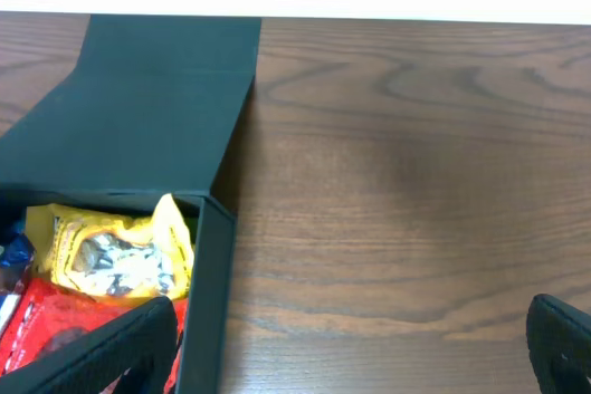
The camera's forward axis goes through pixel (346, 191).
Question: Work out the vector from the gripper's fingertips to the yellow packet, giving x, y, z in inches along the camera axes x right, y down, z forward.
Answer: (-7.3, 0.7, 7.5)

